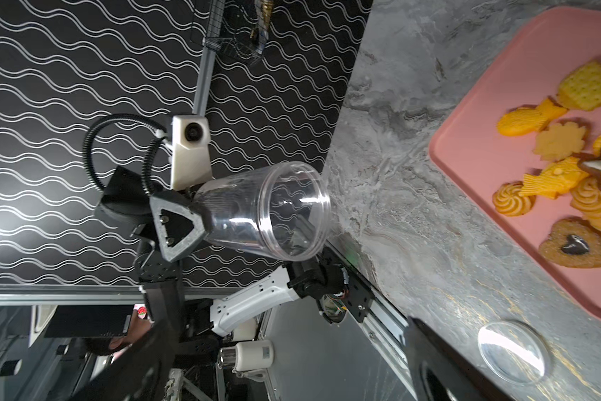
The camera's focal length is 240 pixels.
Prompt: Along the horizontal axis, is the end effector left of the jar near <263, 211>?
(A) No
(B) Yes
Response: A

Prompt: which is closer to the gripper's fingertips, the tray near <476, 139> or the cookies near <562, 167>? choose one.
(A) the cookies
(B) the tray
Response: A

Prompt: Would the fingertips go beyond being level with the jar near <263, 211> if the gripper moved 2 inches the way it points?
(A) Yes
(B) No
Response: B

